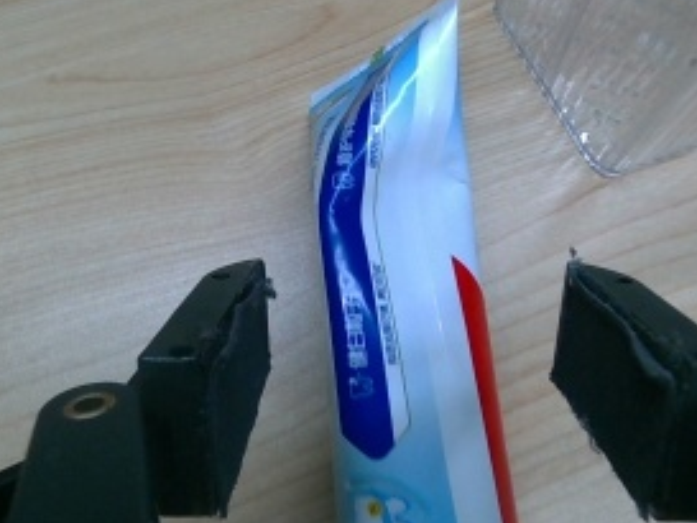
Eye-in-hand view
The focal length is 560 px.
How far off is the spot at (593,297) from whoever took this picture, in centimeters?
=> about 8.6cm
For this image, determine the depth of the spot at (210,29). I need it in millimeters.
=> about 194mm
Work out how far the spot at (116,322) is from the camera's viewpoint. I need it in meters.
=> about 0.153m
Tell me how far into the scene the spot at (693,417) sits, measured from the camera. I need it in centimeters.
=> about 6.7cm
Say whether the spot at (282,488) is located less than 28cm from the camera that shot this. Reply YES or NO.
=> YES
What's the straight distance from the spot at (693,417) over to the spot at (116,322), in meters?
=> about 0.137m
